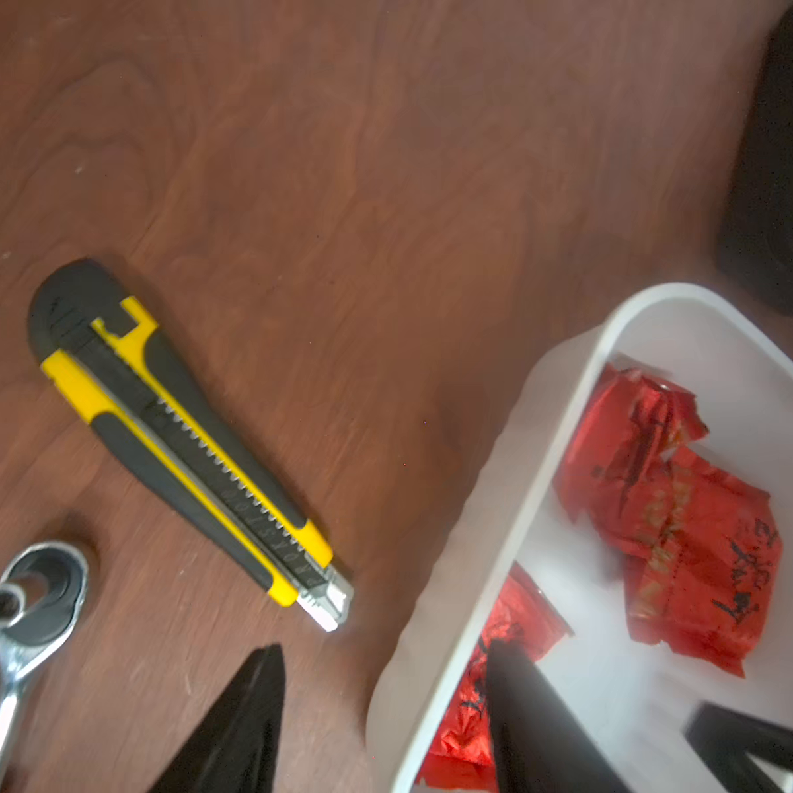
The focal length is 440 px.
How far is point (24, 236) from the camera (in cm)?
17.1
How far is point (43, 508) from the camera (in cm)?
16.8
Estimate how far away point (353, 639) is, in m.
0.199
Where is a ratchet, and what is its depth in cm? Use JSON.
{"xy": [32, 605], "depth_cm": 14.6}
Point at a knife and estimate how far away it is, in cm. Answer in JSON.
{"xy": [191, 446], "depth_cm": 17.1}
